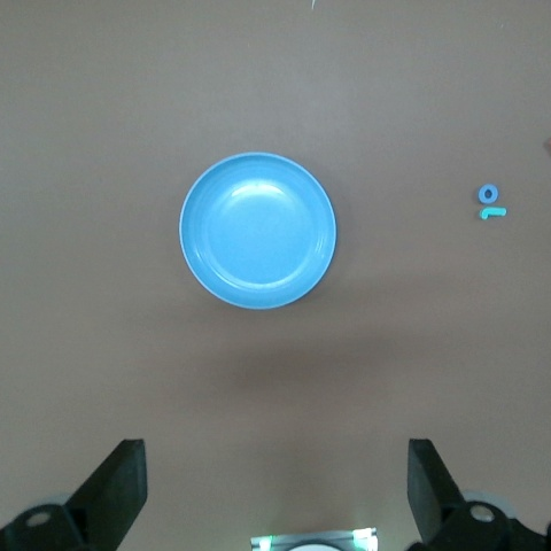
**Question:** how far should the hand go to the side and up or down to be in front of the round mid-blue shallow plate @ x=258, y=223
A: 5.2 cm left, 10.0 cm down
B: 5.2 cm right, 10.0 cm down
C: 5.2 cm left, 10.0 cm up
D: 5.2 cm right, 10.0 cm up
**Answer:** C

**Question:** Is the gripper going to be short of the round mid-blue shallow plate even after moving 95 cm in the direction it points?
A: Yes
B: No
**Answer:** B

